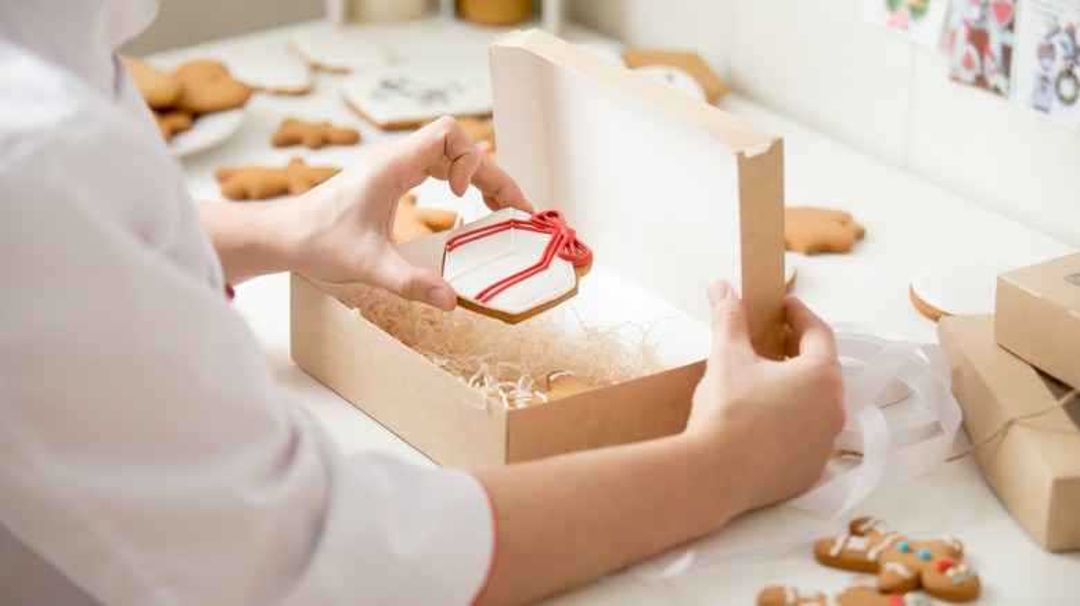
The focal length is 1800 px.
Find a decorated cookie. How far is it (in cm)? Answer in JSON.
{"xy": [902, 561], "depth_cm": 99.4}
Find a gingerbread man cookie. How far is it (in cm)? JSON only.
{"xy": [270, 180], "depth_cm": 144.6}
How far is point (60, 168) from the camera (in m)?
0.84
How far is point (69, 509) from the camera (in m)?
0.86
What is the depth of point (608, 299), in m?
1.28
